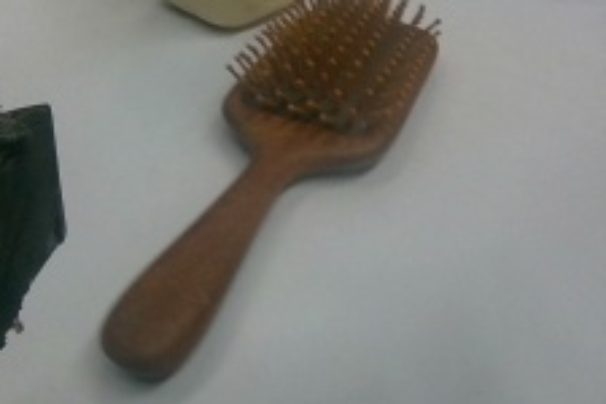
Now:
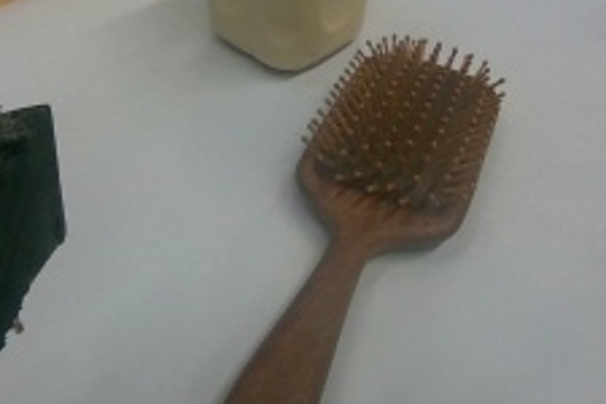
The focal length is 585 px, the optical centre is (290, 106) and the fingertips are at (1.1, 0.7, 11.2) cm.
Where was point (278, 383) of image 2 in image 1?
[177, 279]
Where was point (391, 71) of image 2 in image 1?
[321, 6]
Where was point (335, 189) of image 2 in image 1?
[259, 115]
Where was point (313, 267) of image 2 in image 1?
[231, 184]
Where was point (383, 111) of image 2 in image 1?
[308, 36]
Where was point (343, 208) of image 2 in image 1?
[265, 131]
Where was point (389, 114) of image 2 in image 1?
[314, 38]
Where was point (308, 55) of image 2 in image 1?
[248, 8]
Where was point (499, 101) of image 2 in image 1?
[435, 37]
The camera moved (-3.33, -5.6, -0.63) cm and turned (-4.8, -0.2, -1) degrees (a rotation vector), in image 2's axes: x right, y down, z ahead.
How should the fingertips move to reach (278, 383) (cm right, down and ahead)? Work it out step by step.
Match in image 1: (177, 279)
Lens distortion: small
With the camera's turn undone = (177, 279) rotated by (4.8, 0.2, 1) degrees = (179, 225)
Parallax in y = 225 - 383 = -158 px
Pixels from centre = 225 - 106 = 119 px
Depth = (focal length * move down - pixels from centre * move ahead) / parallax = (585 * (-5.6) - 119 * (-0.63)) / (-158) = (-3276 - (-74.97)) / (-158) = -3201.03 / (-158) = 20.3 cm
Right of the camera = (x - centre x) * depth / focal length = (278 - 290) * 20.3 / 585 = -0.4 cm
Down from the camera = (y - centre y) * depth / focal length = (383 - 106) * 20.3 / 585 = 9.6 cm
Offset = (right, down, depth) - fingertips = (-0.4, 9.6, 20.3) - (1.1, 0.7, 11.2) = (-1.5, 8.9, 9.1) cm
Is that point where the fingertips would close? no
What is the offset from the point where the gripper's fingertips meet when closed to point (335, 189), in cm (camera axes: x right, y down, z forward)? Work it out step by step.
Match in image 1: (259, 115)
Lens distortion: small
With the camera's turn undone = (259, 115) rotated by (4.8, 0.2, 1) degrees = (261, 65)
Parallax in y = 65 - 189 = -124 px
Pixels from centre = 65 - 106 = -41 px
Depth = (focal length * move down - pixels from centre * move ahead) / parallax = (585 * (-5.6) - (-41) * (-0.63)) / (-124) = (-3276 - 25.83) / (-124) = -3301.83 / (-124) = 26.6 cm
Right of the camera = (x - centre x) * depth / focal length = (335 - 290) * 26.6 / 585 = 2.0 cm
Down from the camera = (y - centre y) * depth / focal length = (189 - 106) * 26.6 / 585 = 3.8 cm
Offset = (right, down, depth) - fingertips = (2.0, 3.8, 26.6) - (1.1, 0.7, 11.2) = (0.9, 3.1, 15.4) cm
Is that point where the fingertips would close? no
